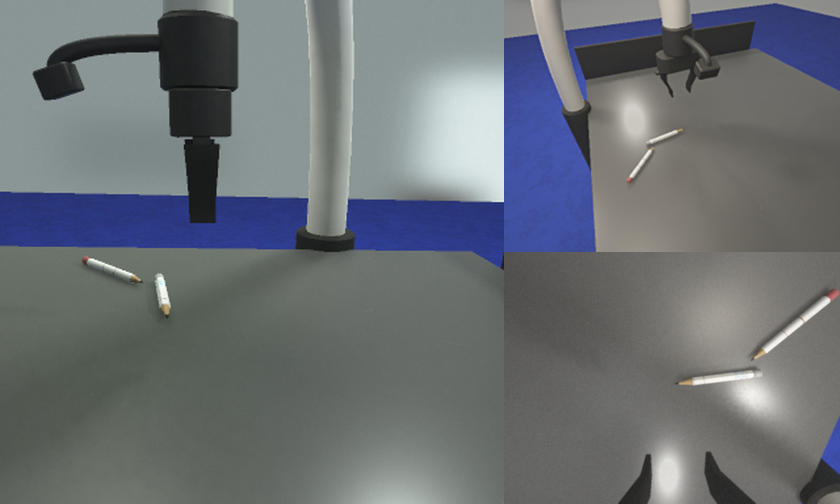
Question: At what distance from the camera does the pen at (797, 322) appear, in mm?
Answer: That's 188 mm.

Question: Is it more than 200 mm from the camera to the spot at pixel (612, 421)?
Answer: yep

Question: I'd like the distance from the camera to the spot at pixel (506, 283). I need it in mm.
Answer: I'd say 177 mm.

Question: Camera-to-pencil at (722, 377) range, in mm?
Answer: Roughly 209 mm.

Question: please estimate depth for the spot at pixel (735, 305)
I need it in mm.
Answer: Close to 189 mm.

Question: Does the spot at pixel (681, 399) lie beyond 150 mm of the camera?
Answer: yep

